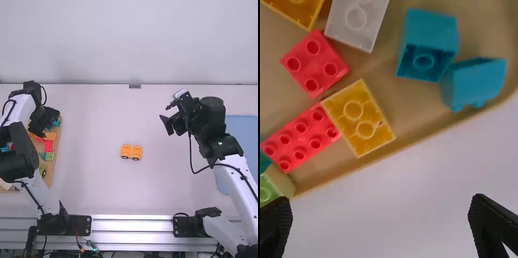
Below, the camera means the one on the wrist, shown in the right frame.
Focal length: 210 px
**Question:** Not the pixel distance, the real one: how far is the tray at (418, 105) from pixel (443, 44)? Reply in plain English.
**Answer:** The segment joining the tray at (418, 105) and pixel (443, 44) has a length of 5.2 cm.

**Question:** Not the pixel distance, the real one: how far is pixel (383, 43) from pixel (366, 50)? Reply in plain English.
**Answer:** The segment joining pixel (383, 43) and pixel (366, 50) has a length of 1.9 cm.

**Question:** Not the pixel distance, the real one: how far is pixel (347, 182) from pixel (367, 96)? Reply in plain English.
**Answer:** The segment joining pixel (347, 182) and pixel (367, 96) has a length of 9.1 cm.

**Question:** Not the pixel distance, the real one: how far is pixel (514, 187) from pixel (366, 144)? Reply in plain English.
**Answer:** The segment joining pixel (514, 187) and pixel (366, 144) has a length of 15.2 cm.

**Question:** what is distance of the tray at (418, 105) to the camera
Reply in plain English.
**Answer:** Measured from the camera, the tray at (418, 105) is 16.6 cm away.

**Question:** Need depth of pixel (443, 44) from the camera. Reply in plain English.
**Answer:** Pixel (443, 44) has a depth from the camera of 12.6 cm.

